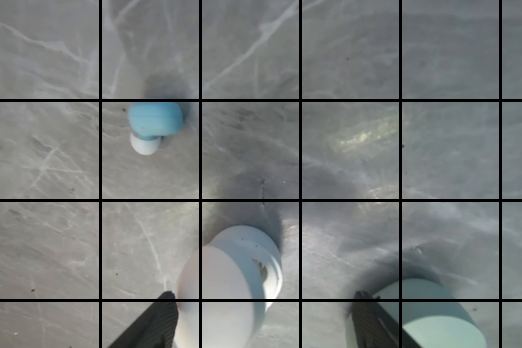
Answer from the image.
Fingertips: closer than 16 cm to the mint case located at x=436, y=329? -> yes
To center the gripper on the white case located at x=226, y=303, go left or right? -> left
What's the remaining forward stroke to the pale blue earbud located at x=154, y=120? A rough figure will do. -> approx. 3 cm
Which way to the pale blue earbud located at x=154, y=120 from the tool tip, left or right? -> left
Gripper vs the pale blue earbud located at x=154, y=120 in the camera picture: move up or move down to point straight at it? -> up
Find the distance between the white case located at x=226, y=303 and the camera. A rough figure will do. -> approx. 9 cm
